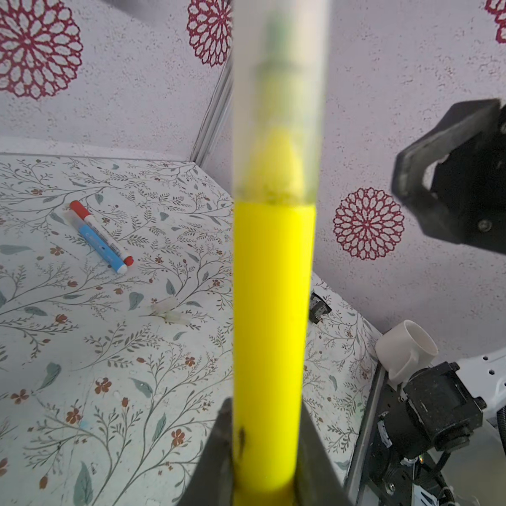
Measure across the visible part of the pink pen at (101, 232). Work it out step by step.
Physical size ≈ 14.5 cm
Edges: (71, 201), (132, 263)
Size in pixels = √((132 - 71)² + (263 - 201)²) = 87 px
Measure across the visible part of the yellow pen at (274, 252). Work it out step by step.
Physical size ≈ 1.4 cm
Edges: (234, 250), (312, 254)
Size in pixels = √((312 - 234)² + (254 - 250)²) = 78 px
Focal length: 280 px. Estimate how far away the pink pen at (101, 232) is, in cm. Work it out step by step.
Distance from the camera = focal length × physical size / size in pixels = 280 × 14.5 / 87 = 46.7 cm
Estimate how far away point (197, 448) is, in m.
0.309
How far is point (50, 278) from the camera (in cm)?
36.6
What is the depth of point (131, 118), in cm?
67.8
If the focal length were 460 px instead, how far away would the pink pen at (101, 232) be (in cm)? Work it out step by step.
Distance from the camera = focal length × physical size / size in pixels = 460 × 14.5 / 87 = 76.7 cm
